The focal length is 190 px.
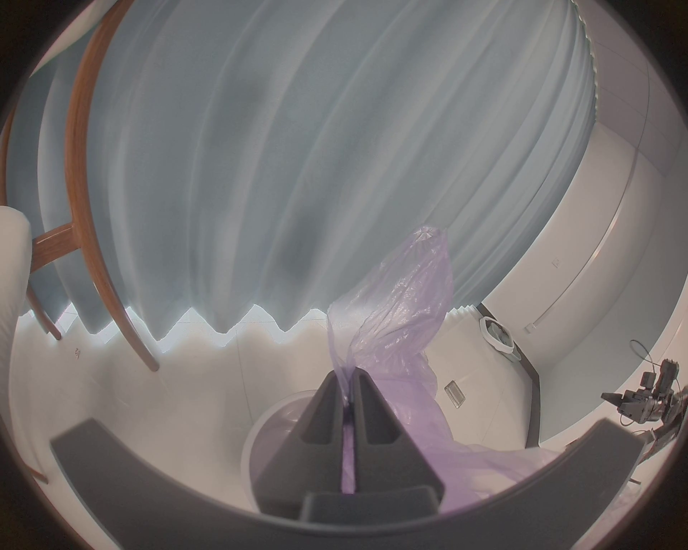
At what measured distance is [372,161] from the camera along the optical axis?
28.9 cm

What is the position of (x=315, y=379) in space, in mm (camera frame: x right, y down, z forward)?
(-84, 312, 507)

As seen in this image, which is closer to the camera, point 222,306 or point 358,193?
point 358,193

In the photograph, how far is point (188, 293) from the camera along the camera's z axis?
15.65 inches

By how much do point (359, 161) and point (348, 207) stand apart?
89 mm

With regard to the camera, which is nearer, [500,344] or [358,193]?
[358,193]

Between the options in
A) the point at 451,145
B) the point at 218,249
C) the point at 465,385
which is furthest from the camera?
the point at 465,385

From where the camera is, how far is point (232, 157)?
0.735 feet

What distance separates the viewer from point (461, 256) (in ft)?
2.420

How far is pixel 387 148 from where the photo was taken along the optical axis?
0.899 feet

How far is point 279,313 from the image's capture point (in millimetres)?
536

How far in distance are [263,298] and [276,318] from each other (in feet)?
0.242

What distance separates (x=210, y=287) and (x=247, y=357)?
0.754 feet

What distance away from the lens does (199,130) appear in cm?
19.7

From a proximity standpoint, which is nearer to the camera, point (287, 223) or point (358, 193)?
point (358, 193)

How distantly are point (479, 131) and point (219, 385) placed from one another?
0.899 metres

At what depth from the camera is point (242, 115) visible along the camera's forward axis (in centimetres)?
19.1

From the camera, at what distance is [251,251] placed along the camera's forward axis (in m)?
0.358

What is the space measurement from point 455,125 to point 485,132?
0.079 metres

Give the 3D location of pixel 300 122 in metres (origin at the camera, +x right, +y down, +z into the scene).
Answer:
(-0.066, -0.238, 0.234)

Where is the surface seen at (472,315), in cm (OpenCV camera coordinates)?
(122.6, 38.8, 152.7)

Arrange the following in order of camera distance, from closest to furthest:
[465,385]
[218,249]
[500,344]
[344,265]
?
[218,249] < [344,265] < [465,385] < [500,344]
